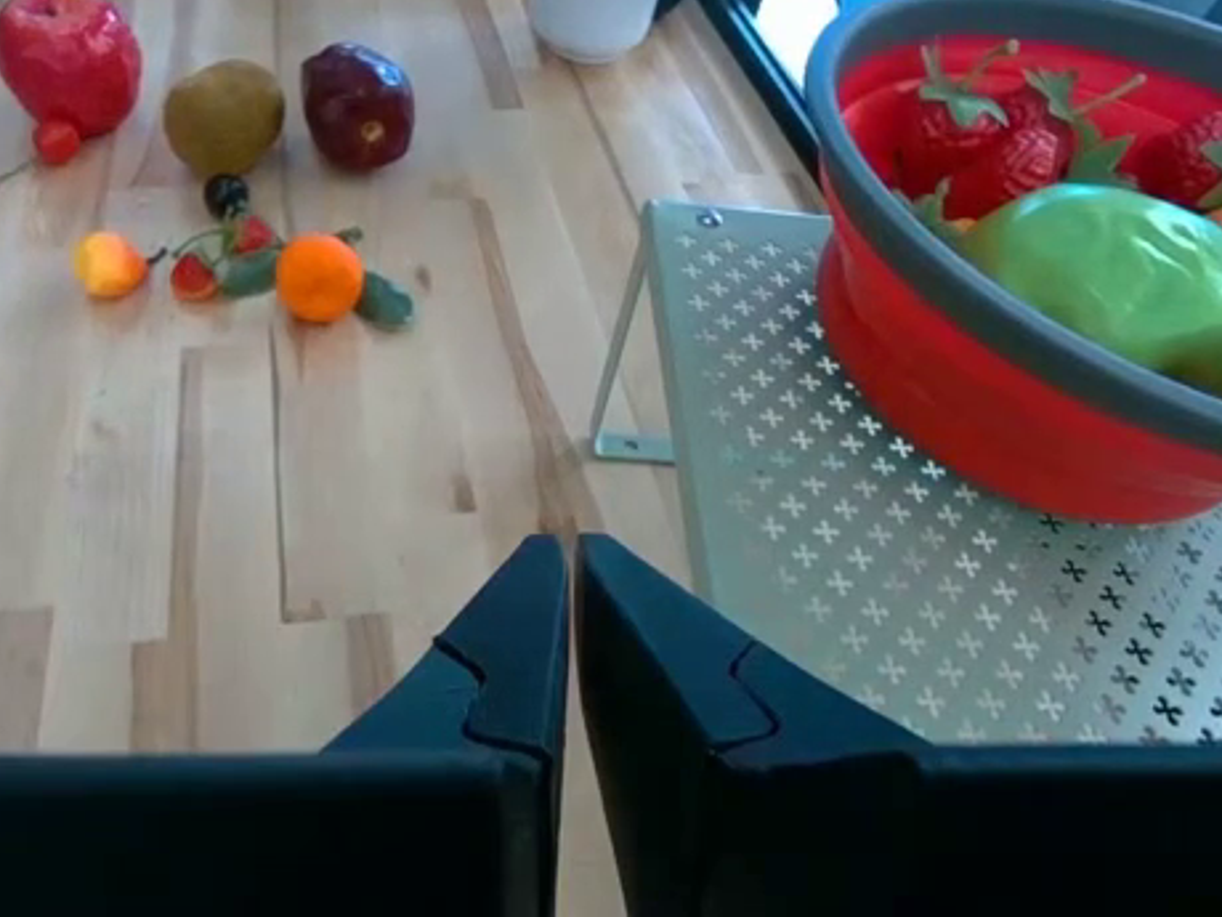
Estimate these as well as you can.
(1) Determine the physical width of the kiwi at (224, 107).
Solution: around 6.9 cm
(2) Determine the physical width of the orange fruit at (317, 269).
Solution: around 4.2 cm
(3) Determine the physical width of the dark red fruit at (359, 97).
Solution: around 6.2 cm
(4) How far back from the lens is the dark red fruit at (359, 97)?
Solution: around 48.6 cm
